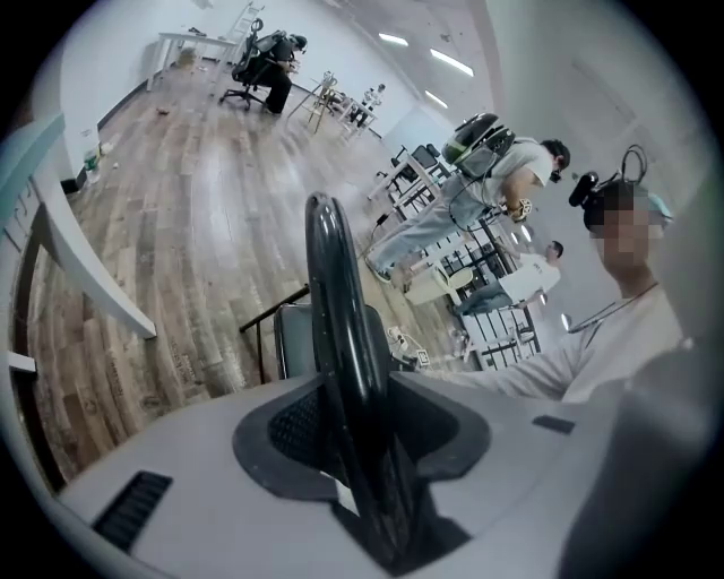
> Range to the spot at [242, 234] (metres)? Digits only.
0.83
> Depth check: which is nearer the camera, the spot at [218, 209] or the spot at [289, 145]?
spot at [218, 209]
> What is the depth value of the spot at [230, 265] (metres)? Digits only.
0.73
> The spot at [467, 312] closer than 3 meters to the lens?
Yes.
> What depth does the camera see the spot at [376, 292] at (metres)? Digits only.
1.43
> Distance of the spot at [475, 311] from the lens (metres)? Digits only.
2.08
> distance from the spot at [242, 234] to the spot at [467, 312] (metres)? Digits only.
2.63
